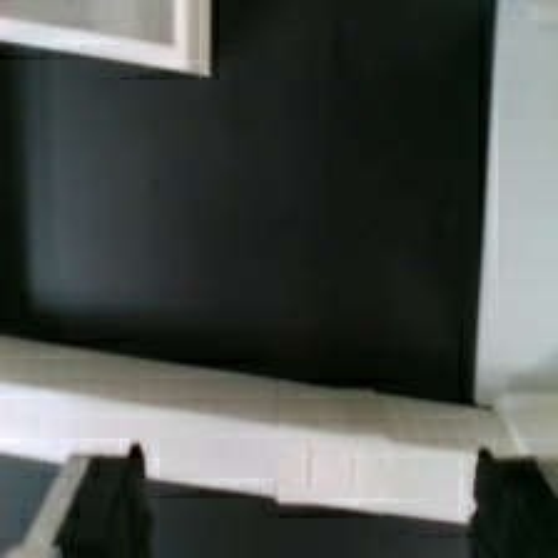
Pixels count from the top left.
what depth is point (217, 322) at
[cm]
Somewhere near 20.8 cm.
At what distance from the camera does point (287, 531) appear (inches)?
8.8 in from the camera.
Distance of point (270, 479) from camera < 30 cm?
yes
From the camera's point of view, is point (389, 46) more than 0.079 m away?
yes
